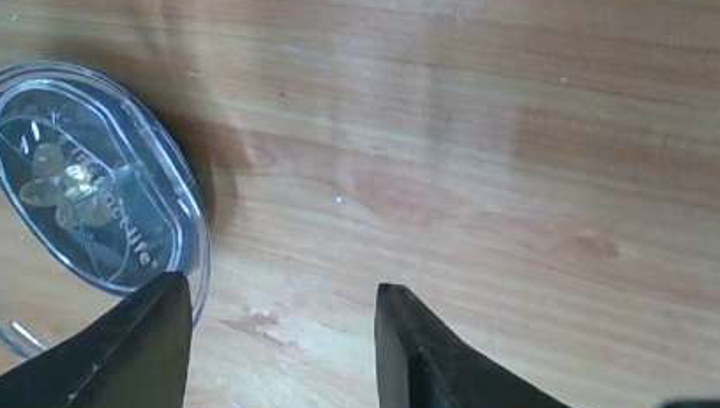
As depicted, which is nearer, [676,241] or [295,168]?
[676,241]

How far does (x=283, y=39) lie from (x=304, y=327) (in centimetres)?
9.0

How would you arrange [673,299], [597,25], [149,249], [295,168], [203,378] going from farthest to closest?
1. [203,378]
2. [149,249]
3. [295,168]
4. [673,299]
5. [597,25]

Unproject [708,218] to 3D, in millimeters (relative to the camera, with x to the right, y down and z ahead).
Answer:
(69, 3, 155)

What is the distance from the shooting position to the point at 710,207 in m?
0.154

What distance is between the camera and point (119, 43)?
0.201 m

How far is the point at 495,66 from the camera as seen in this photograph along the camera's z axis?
0.519ft

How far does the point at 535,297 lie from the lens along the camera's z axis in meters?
0.184

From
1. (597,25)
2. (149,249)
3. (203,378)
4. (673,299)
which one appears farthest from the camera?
(203,378)

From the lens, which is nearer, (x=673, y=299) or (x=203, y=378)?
(x=673, y=299)

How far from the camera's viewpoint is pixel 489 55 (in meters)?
0.158

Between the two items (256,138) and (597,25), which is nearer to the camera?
(597,25)

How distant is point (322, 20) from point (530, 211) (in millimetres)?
63

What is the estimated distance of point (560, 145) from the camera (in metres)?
0.161

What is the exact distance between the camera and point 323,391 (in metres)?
0.237

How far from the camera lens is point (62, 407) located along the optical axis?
81mm

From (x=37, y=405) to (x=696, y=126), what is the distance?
0.408ft

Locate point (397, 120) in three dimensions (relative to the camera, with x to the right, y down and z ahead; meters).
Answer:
(0.008, -0.019, 0.175)

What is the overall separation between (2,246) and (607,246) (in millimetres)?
222

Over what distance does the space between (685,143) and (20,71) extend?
17.1 centimetres

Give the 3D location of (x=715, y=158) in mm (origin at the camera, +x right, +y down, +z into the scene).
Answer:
(68, -9, 149)

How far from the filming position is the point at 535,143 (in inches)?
6.44
